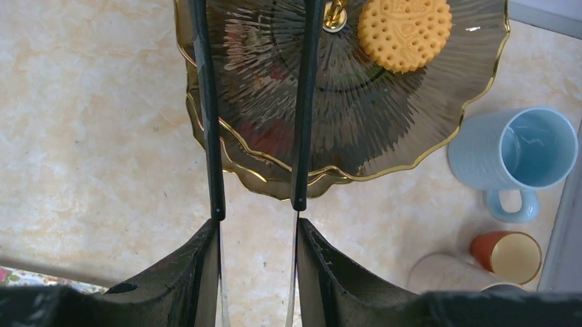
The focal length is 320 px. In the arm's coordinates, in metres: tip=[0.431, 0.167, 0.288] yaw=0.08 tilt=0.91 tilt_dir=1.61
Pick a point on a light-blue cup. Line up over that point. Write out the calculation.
Light-blue cup: pixel (513, 147)
Where the gripper would land: (253, 202)
Error right in the picture ≈ 0.337 m
Error up in the picture ≈ 0.073 m
Picture right, in the arm's axes = (cos(yaw), sin(yaw)) = (cos(0.08), sin(0.08)) = (0.997, 0.080)
Picture up, in the arm's axes = (-sin(yaw), cos(yaw)) = (-0.080, 0.997)
Move = error right × picture right + error up × picture up = 0.337 × (0.997, 0.080) + 0.073 × (-0.080, 0.997) = (0.330, 0.100) m
New position = tip + move = (0.431, 0.167) + (0.330, 0.100) = (0.761, 0.267) m
Distance to move = √(0.330² + 0.100²) = 0.345 m
Already lined up (within 0.02 m)? 0.345 ≥ 0.02, so no
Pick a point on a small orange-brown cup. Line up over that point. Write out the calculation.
Small orange-brown cup: pixel (507, 252)
Where the gripper would land: (253, 202)
Error right in the picture ≈ 0.302 m
Error up in the picture ≈ -0.057 m
Picture right, in the arm's axes = (cos(yaw), sin(yaw)) = (cos(0.08), sin(0.08)) = (0.997, 0.080)
Picture up, in the arm's axes = (-sin(yaw), cos(yaw)) = (-0.080, 0.997)
Move = error right × picture right + error up × picture up = 0.302 × (0.997, 0.080) + (-0.057) × (-0.080, 0.997) = (0.306, -0.033) m
New position = tip + move = (0.431, 0.167) + (0.306, -0.033) = (0.737, 0.134) m
Distance to move = √(0.306² + (-0.033)²) = 0.308 m
Already lined up (within 0.02 m)? 0.308 ≥ 0.02, so no
